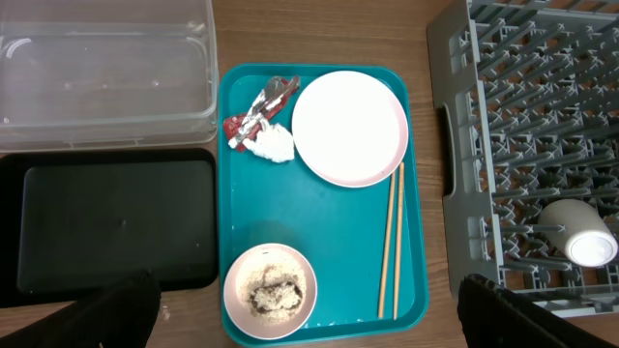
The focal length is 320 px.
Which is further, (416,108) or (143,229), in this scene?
(416,108)

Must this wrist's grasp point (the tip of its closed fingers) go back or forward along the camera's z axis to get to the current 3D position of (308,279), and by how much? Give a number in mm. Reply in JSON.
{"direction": "forward", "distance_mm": 332}

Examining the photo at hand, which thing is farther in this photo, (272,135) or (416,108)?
(416,108)

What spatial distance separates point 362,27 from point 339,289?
437mm

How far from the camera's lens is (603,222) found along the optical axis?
1.426 feet

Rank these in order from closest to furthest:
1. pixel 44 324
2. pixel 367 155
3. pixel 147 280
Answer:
pixel 44 324 → pixel 147 280 → pixel 367 155

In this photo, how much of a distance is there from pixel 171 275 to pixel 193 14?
0.379 meters

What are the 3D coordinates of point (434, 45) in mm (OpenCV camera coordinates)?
(216, -224, 542)

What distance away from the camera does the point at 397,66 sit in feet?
1.785

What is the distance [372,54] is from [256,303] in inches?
17.14

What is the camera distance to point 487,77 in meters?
0.558

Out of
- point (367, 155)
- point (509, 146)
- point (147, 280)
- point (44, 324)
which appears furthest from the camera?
point (509, 146)

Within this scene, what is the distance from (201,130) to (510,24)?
1.835 feet

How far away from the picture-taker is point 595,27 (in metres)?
0.555

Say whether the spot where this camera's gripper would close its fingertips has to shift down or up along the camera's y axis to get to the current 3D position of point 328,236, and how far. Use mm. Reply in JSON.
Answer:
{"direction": "down", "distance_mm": 59}

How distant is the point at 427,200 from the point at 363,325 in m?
0.220

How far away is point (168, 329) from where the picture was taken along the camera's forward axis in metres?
0.422

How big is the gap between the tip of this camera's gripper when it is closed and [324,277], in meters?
0.389

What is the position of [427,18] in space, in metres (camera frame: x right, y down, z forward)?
(0.215, -0.286, 0.570)

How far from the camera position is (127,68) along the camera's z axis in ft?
1.524

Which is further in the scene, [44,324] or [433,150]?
[433,150]

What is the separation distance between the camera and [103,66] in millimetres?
459

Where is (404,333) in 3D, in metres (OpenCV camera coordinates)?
(0.143, 0.239, 0.472)

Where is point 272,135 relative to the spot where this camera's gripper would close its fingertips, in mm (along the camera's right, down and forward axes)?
(-54, -91, 361)

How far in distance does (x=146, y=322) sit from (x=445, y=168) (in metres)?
0.520

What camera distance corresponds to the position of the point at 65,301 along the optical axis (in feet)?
1.320

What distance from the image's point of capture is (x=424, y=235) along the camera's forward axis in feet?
1.651
